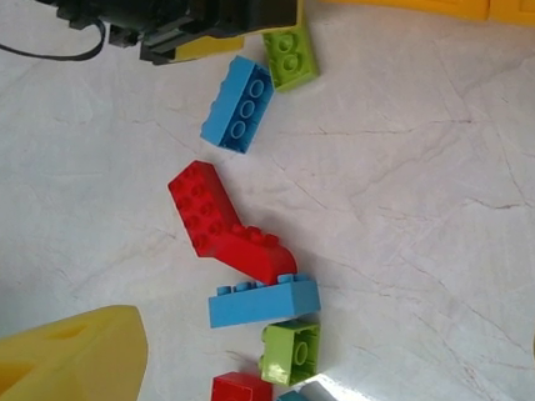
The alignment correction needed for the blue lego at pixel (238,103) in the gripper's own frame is 6.6 centimetres left and 5.0 centimetres down.
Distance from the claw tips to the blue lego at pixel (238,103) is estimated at 25.9 centimetres.
